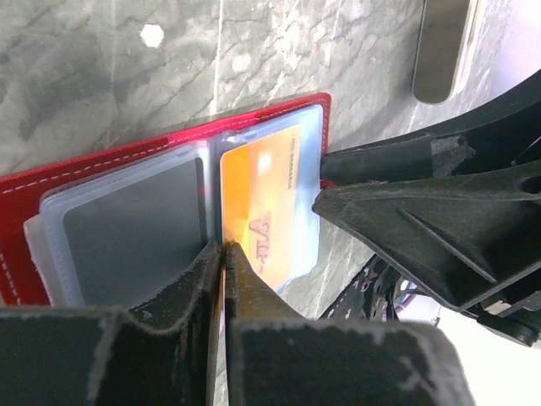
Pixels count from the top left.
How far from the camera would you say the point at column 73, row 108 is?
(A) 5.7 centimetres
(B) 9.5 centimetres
B
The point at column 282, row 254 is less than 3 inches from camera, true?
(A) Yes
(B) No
B
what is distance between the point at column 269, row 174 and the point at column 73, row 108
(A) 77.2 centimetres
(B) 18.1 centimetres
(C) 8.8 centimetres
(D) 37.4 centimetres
C
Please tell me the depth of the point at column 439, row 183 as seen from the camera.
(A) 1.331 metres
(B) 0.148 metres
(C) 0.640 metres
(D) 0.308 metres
B
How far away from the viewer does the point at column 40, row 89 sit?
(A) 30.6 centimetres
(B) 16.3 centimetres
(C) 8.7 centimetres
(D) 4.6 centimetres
C
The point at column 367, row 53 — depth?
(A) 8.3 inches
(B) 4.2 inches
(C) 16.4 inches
A
